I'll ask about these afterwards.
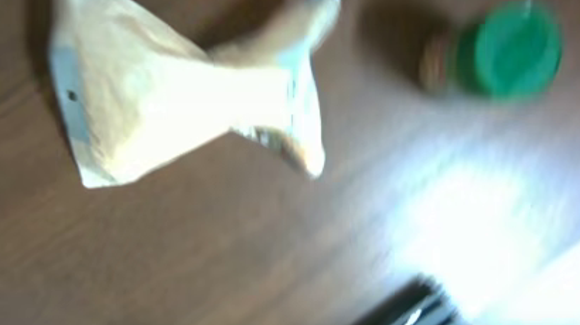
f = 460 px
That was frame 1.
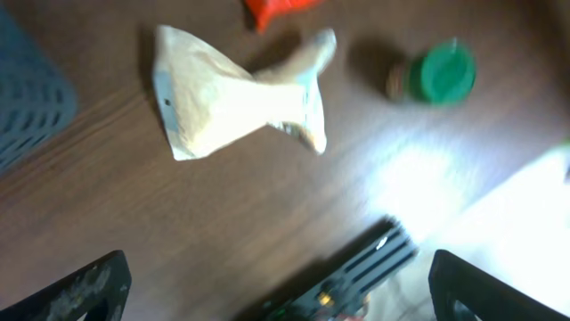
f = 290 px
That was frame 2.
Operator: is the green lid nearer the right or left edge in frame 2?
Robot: right
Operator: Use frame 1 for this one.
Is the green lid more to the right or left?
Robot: right
